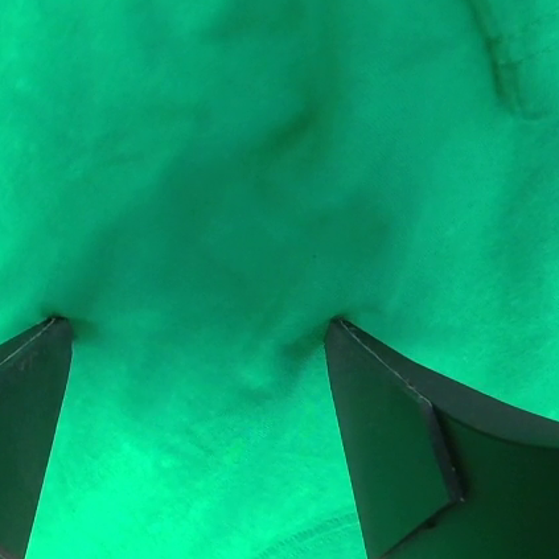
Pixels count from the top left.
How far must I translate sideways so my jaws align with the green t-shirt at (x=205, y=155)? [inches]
0.1 right
